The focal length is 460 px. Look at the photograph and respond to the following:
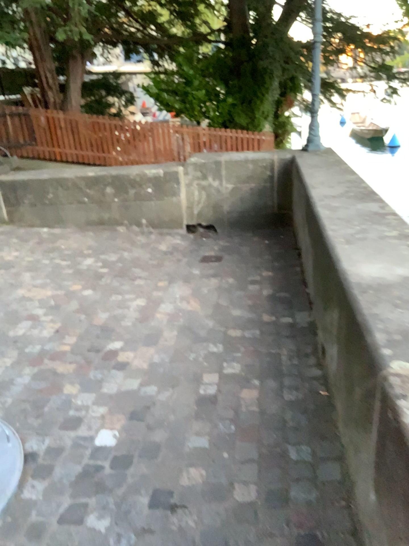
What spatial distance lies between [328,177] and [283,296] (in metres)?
0.99

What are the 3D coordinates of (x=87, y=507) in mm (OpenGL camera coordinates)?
(-428, -886, -1691)

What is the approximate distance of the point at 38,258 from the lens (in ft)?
14.3

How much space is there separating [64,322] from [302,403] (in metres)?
1.75

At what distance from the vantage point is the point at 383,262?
6.33 ft

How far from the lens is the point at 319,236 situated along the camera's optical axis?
2352mm

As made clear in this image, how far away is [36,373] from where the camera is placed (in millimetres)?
2566

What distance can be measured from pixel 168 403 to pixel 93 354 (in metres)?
0.70

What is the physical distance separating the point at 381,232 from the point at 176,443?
1.40 m

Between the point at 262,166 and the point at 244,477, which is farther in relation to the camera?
the point at 262,166

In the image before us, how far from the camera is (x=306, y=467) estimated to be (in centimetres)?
180

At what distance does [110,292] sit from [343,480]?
2335 millimetres

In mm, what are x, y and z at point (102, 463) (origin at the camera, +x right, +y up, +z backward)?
(-421, -812, -1905)

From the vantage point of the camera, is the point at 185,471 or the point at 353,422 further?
the point at 185,471

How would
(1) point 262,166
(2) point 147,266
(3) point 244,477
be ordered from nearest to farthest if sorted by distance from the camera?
(3) point 244,477
(2) point 147,266
(1) point 262,166

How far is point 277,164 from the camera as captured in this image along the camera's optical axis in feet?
16.2

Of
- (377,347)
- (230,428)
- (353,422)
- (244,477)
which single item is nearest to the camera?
(377,347)

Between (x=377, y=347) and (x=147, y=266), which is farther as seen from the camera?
(x=147, y=266)

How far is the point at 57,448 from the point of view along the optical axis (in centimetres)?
200

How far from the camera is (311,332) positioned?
2.85 metres

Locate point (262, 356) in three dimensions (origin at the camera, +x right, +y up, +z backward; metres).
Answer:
(0.33, -0.51, -2.61)

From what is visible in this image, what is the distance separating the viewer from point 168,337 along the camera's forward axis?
290 cm

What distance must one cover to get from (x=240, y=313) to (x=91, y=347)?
1.01 m
